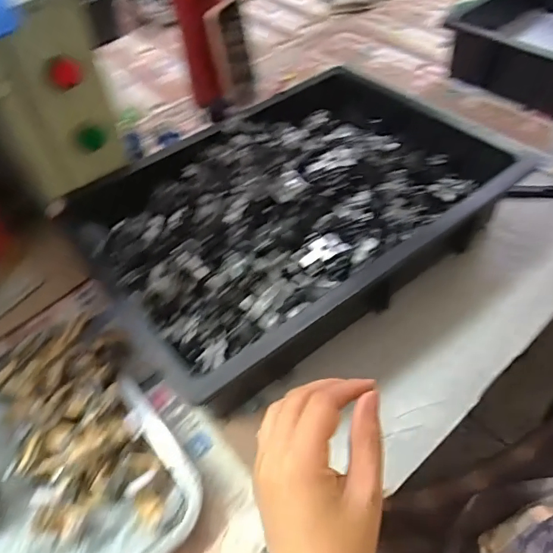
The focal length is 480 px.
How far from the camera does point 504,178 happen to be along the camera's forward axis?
49.9cm

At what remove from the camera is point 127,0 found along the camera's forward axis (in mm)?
927

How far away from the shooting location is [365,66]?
845mm

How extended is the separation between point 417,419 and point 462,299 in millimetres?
153

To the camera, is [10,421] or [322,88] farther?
[322,88]

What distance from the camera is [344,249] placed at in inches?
19.20

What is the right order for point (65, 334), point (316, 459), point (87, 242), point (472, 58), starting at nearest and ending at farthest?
point (316, 459) → point (65, 334) → point (87, 242) → point (472, 58)

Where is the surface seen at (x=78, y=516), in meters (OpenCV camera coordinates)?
(-0.158, 0.191, 0.374)

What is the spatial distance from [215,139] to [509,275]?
371 millimetres

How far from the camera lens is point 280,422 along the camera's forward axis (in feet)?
0.90

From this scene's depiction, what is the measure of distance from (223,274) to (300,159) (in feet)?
0.61

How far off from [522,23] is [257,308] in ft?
2.42

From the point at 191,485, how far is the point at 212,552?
50 millimetres

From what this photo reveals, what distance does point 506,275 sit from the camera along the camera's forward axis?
0.54 m

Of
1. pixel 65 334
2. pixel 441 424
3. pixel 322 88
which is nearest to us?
pixel 441 424

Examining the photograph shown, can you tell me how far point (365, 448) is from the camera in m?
0.26

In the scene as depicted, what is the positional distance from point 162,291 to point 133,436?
13.6 cm

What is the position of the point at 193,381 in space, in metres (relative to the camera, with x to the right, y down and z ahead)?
(-0.065, 0.082, 0.369)

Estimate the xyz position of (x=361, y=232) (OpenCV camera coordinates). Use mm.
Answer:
(91, -48, 519)

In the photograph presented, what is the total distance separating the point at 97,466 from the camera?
393 millimetres

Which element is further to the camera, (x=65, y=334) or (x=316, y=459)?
(x=65, y=334)

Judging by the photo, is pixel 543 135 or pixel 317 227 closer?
pixel 317 227

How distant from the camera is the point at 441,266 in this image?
0.54 metres
